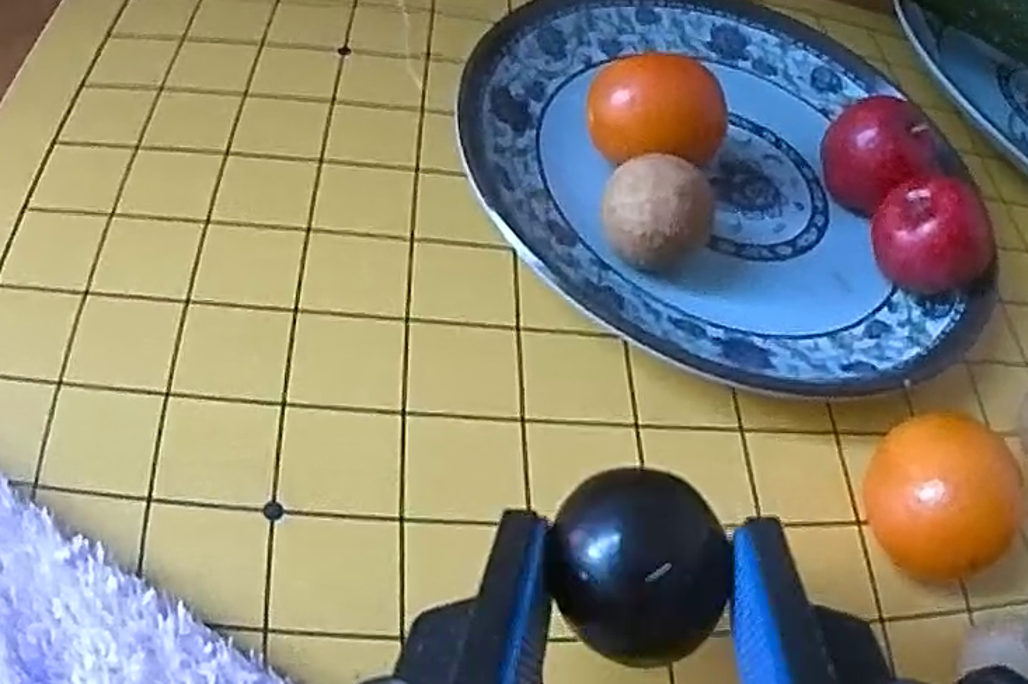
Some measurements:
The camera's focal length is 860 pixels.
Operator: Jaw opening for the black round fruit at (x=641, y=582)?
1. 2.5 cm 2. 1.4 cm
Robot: 1. 2.5 cm
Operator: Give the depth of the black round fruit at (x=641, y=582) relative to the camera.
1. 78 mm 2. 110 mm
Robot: 2. 110 mm
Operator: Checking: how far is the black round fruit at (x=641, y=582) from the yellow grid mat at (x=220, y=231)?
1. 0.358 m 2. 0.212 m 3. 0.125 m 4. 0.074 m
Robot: 3. 0.125 m
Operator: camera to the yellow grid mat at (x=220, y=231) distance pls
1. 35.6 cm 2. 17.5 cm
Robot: 2. 17.5 cm
